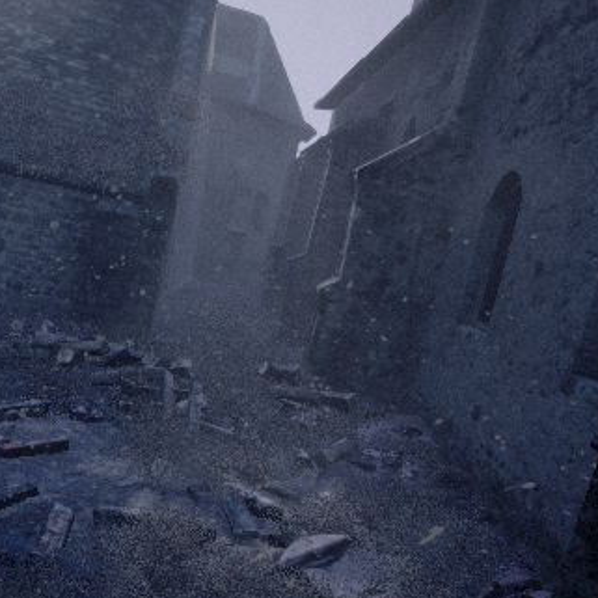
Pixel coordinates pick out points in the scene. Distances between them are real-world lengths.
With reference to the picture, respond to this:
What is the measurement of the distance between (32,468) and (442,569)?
13.3 feet

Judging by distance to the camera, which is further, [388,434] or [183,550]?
[388,434]

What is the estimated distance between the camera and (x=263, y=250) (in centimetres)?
2830

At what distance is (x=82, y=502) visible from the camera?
18.2ft

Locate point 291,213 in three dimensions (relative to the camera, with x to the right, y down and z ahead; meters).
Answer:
(-0.13, -2.41, 17.54)

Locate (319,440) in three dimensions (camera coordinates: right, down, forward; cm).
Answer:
(30, 188, 773)

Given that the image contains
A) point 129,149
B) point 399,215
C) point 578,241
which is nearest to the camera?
point 578,241

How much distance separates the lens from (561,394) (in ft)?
18.2

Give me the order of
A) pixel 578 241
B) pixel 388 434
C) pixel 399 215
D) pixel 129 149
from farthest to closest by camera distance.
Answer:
pixel 129 149 → pixel 399 215 → pixel 388 434 → pixel 578 241

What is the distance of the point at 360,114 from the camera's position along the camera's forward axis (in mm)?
16604

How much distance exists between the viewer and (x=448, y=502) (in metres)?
6.49

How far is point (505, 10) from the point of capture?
8879 millimetres

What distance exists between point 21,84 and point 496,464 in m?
10.4

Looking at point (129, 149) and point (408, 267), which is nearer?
point (408, 267)

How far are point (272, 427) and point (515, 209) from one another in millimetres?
4273

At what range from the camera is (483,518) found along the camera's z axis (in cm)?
622

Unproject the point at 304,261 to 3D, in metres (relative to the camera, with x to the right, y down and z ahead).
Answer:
(0.18, -0.79, 13.44)

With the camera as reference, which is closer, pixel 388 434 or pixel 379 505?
pixel 379 505

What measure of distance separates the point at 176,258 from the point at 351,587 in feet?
50.6

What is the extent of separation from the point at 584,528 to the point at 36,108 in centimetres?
1100

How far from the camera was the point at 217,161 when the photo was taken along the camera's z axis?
26019 mm

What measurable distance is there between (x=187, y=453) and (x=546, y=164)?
530 centimetres

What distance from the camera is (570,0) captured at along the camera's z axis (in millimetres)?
7017
